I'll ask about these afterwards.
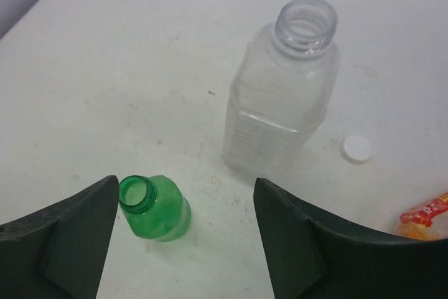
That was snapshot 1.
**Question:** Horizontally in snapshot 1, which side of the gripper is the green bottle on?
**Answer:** left

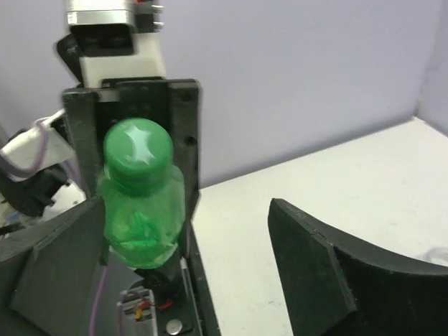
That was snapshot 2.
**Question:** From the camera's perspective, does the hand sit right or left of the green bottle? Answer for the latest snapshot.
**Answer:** right

